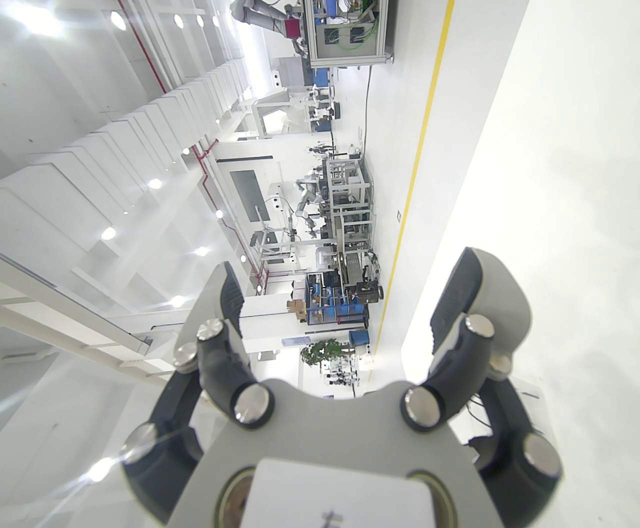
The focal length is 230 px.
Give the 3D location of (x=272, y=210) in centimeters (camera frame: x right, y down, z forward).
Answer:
(-192.6, -106.8, 645.8)

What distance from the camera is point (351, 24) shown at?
7.637 ft

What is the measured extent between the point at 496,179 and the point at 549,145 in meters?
0.074

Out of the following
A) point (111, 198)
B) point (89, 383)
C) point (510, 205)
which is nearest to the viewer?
point (510, 205)

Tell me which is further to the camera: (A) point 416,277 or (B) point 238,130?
(B) point 238,130

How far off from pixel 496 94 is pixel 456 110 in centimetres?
149.3

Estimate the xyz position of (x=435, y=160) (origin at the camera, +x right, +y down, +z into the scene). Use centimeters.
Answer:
(78.0, -70.6, 180.2)

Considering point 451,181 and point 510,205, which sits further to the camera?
point 451,181

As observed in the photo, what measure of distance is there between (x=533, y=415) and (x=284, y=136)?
21.770 ft

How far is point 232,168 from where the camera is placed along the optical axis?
19.953ft

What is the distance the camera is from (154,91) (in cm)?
387.2

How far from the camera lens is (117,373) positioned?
168.69 inches

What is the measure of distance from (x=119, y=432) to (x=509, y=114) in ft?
22.050

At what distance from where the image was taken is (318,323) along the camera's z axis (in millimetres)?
5963

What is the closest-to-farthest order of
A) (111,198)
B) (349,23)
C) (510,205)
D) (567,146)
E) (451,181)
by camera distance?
(567,146), (510,205), (451,181), (349,23), (111,198)

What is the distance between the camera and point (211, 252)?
5.753 metres

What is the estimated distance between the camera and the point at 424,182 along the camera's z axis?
2.045 meters

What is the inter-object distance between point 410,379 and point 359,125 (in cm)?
488.6

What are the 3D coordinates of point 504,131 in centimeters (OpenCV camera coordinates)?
(20.2, -14.1, 27.2)

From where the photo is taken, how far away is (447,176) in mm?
1648

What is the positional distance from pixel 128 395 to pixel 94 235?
3.870 m

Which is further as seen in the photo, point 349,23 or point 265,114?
point 265,114

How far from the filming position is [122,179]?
288.4cm
